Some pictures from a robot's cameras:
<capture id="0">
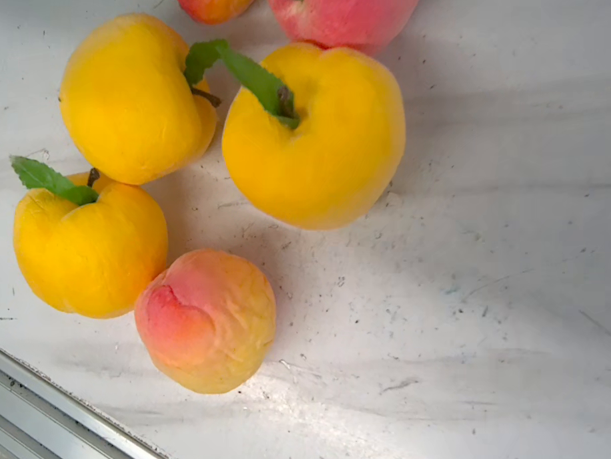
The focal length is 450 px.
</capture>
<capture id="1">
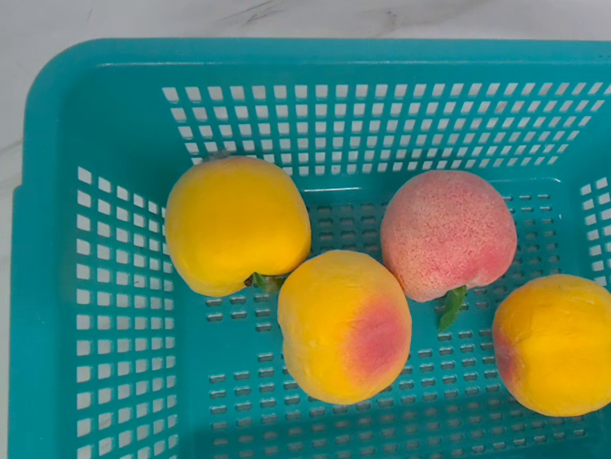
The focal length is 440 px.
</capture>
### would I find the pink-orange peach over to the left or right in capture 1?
Right.

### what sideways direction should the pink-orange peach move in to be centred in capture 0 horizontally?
Right.

